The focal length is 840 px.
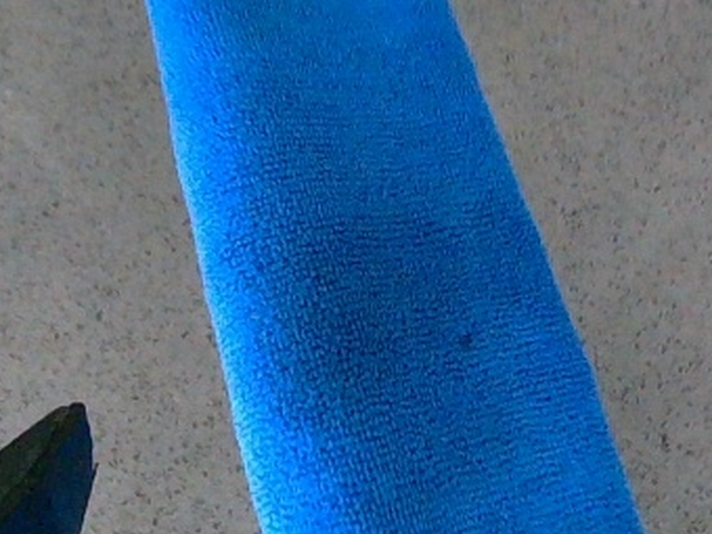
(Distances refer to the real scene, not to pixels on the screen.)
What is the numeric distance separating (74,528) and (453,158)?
0.15 m

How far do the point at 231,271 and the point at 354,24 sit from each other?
0.08 m

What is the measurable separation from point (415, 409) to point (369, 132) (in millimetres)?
71

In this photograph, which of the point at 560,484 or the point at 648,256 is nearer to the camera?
the point at 560,484

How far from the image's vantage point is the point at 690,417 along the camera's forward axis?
1.091 ft

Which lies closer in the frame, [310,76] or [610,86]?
[310,76]

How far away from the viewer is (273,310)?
194 millimetres

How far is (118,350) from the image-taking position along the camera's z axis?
1.181 feet

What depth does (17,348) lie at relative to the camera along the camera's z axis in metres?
0.36

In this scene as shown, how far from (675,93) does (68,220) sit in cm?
28.5

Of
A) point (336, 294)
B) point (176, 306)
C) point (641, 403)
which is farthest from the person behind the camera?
point (176, 306)

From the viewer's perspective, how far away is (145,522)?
1.096 ft

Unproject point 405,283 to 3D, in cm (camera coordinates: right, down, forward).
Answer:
(1.2, 0.4, 20.2)

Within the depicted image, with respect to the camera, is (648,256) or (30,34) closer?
(648,256)

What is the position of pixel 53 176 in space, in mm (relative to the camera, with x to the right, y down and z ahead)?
(-143, -43, 393)

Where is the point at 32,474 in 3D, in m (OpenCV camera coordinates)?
(-0.033, 0.021, 0.084)

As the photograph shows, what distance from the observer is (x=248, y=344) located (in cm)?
19.5

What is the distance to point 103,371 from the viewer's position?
1.172 feet

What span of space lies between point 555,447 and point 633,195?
0.20 m

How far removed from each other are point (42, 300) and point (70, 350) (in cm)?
2.8

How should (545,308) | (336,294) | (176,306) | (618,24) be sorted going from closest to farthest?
(336,294) → (545,308) → (176,306) → (618,24)

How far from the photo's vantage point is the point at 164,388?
352 millimetres

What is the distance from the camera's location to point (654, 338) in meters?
0.34
